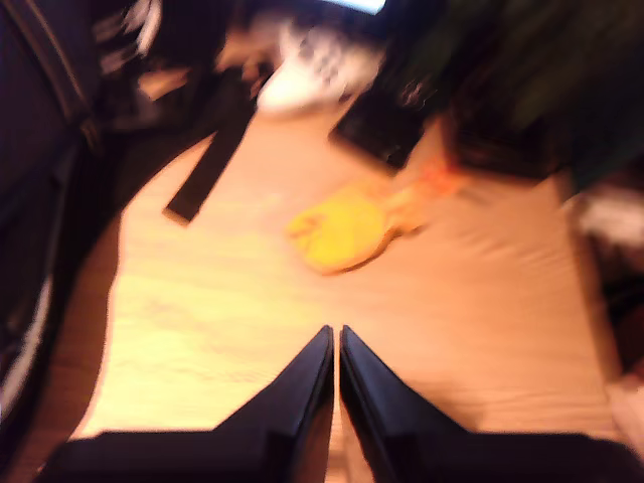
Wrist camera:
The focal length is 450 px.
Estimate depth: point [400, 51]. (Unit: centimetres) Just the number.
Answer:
55
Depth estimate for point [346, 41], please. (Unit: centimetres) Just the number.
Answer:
56
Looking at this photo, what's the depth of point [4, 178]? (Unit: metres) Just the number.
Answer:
0.29
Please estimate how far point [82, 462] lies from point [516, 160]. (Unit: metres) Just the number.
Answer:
0.53
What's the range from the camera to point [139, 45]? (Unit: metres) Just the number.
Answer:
0.51
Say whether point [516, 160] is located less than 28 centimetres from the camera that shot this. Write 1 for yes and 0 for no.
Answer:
0
